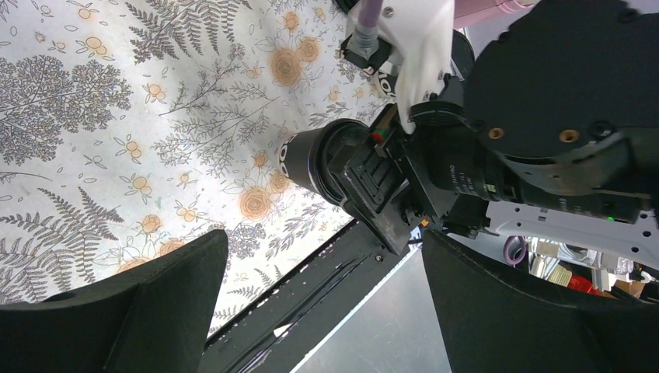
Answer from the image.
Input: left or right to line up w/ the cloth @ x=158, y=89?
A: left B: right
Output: A
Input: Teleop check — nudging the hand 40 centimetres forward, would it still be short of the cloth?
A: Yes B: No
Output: B
